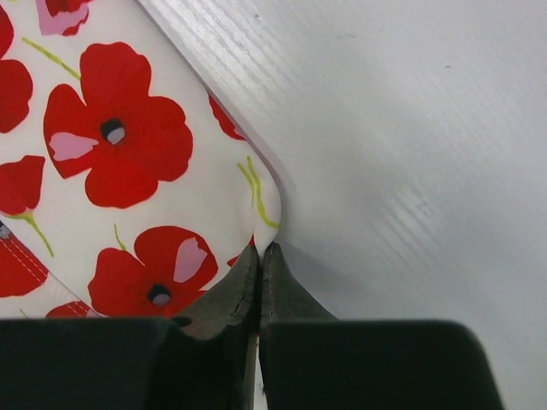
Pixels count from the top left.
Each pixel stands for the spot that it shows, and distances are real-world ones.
Q1. Distance, the point at column 108, row 90 to the point at column 201, row 314? Round it.
A1. 4 inches

Q2. At what distance from the camera does the point at column 201, row 314 appear? Round it.
A2. 3 inches

Q3. If I'm looking through this camera, how far away is the point at column 427, row 3? Round it.
A3. 5 inches

